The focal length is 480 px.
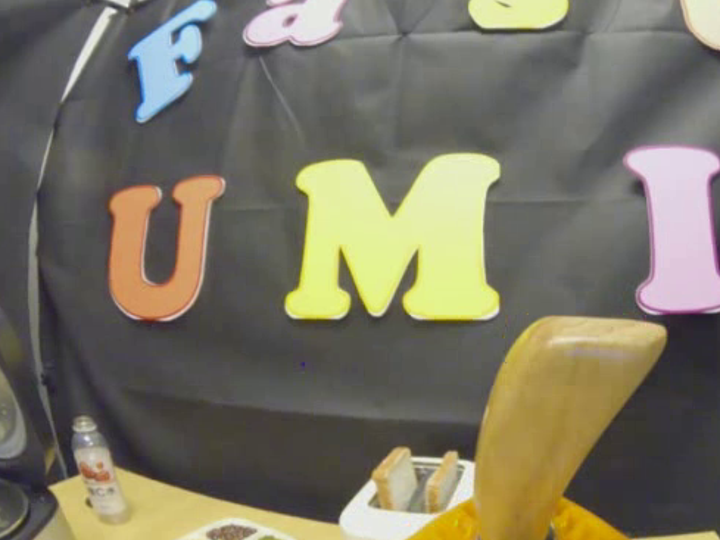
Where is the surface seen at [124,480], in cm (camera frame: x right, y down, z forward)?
(-52.4, 44.5, 79.8)

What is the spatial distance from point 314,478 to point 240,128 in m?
0.75

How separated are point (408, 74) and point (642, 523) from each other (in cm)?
101.2

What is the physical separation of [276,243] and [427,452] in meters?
0.48

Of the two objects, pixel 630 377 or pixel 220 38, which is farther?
pixel 220 38

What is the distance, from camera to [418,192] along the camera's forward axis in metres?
0.79

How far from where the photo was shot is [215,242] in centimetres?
87.5

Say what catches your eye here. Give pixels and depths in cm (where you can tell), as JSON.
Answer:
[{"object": "wooden spoon", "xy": [557, 436], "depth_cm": 8.3}, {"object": "small bottle", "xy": [96, 468]}]

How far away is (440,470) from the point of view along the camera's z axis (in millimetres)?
479

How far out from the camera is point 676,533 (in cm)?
55.7

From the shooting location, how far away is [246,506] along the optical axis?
71.2cm

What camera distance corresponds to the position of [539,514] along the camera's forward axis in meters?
0.09

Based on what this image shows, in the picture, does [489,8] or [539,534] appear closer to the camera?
[539,534]

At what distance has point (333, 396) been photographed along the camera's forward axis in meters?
0.77

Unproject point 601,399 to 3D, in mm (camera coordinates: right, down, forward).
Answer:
(46, 29, 80)

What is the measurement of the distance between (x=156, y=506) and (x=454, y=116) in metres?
0.94

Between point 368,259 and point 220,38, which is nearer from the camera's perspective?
point 368,259

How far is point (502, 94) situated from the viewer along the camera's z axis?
775 millimetres
